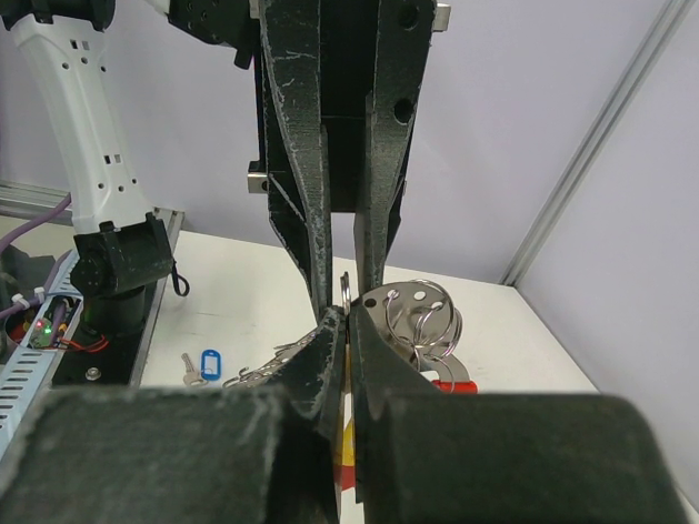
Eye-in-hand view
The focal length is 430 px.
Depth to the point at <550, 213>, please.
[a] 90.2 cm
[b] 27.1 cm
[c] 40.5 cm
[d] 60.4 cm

a

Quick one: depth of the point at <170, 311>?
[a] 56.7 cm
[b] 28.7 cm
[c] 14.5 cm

a

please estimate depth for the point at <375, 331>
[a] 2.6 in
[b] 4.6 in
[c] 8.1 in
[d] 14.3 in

b

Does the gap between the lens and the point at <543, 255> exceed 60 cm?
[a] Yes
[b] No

a

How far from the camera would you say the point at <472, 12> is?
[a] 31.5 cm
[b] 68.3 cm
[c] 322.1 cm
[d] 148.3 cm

b

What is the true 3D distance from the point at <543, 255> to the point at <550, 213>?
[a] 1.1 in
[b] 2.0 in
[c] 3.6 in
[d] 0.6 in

c

